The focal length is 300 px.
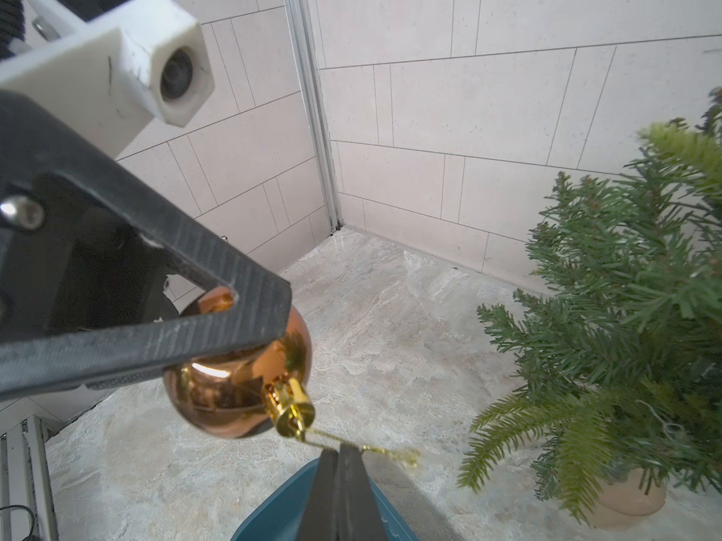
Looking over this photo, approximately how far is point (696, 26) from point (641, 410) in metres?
0.363

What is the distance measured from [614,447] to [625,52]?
0.389 metres

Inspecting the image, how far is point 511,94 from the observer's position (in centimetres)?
45.7

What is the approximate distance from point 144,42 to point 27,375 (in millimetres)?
104

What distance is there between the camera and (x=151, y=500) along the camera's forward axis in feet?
1.203

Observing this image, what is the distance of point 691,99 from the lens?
0.360 meters

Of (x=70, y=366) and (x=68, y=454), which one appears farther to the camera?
(x=68, y=454)

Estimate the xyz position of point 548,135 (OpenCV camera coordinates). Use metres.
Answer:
(0.257, -0.173, 0.454)

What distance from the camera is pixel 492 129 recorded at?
49.4 cm

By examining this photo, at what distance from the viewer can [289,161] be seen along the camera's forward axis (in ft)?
2.304

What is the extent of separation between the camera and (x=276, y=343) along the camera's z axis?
89mm

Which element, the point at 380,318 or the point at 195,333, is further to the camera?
the point at 380,318

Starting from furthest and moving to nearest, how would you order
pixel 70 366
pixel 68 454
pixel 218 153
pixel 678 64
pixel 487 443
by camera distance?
pixel 218 153, pixel 68 454, pixel 678 64, pixel 487 443, pixel 70 366

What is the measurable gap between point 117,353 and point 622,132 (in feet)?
1.744

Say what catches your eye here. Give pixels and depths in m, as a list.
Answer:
- copper-orange ornament (240, 375): 0.086 m

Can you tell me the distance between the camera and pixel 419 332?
52.3 cm

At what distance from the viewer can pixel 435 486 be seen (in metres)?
0.352

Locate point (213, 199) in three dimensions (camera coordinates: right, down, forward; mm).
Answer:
(-307, -134, 607)
